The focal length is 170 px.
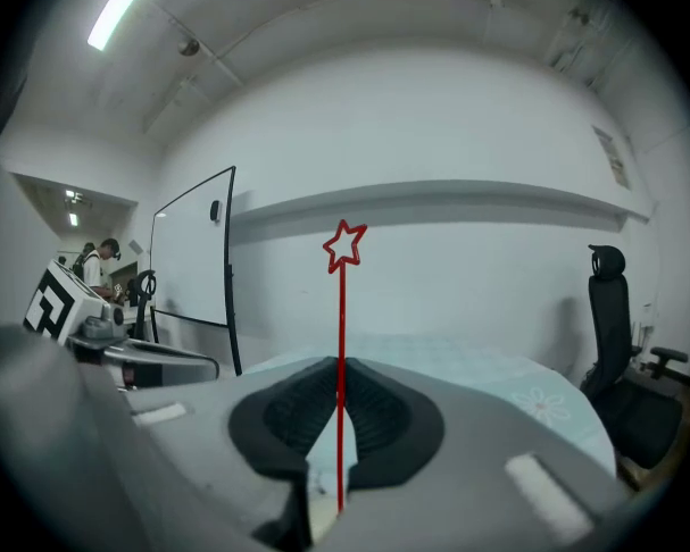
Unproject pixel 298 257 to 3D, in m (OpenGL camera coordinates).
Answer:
(-0.290, 0.116, -1.044)

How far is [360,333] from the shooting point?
94.3 cm

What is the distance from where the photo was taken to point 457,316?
2.713 ft

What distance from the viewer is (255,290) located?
3.679ft

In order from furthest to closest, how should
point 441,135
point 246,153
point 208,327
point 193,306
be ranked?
point 208,327 > point 246,153 > point 193,306 > point 441,135

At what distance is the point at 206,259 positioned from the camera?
84.3 cm

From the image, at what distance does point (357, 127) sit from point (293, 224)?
70.1 centimetres

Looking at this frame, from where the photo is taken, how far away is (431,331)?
0.856m

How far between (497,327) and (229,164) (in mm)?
2101

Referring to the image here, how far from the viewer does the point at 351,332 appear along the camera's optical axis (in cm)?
95.9

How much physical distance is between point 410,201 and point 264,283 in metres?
1.054

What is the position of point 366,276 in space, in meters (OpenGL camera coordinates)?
(0.119, -0.003, -0.945)

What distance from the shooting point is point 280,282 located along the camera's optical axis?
1073 millimetres

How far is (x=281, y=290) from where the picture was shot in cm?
107.1

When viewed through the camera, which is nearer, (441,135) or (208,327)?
(441,135)

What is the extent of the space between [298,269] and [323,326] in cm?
37.9

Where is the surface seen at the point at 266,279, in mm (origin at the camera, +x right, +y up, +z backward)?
(-528, -28, -1099)

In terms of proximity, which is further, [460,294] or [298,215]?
[298,215]

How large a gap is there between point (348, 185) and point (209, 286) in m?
0.945

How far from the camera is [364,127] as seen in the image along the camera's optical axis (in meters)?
0.790

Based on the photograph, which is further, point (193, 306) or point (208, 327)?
point (208, 327)

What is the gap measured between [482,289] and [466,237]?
29.2cm

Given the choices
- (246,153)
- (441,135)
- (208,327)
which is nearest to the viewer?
(441,135)
